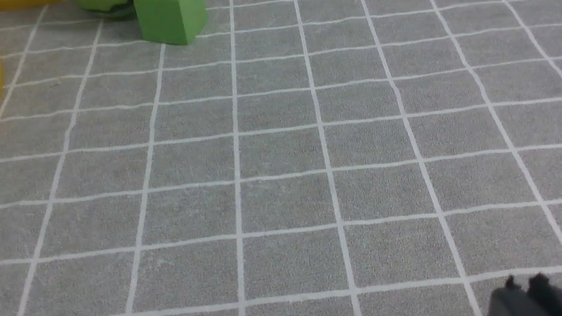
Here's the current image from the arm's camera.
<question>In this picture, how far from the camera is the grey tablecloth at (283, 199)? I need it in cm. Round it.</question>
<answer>Close to 31 cm.</answer>
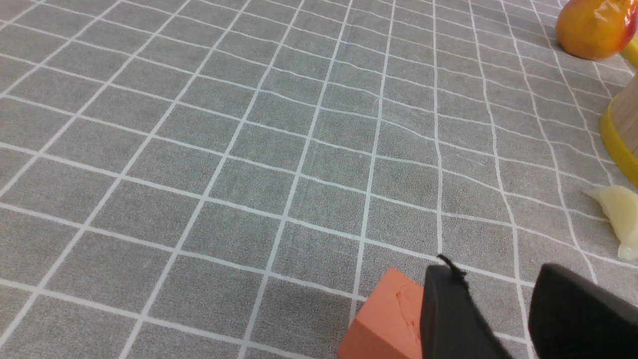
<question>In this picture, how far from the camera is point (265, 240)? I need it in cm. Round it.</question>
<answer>Close to 25 cm.</answer>
